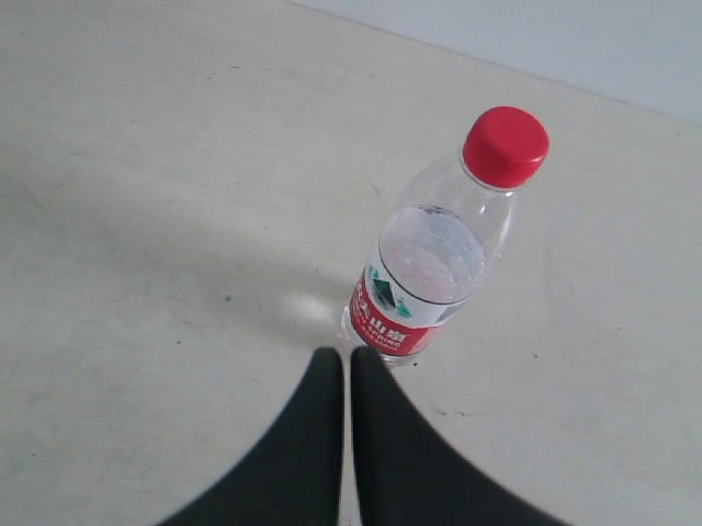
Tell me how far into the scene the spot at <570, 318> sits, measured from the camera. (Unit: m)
0.45 meters.
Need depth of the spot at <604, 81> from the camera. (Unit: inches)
23 inches.
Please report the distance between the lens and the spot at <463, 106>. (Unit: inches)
22 inches.
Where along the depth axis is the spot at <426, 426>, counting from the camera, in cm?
8 centimeters.
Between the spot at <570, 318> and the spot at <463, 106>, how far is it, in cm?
24 centimeters.
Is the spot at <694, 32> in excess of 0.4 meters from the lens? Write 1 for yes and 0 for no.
1
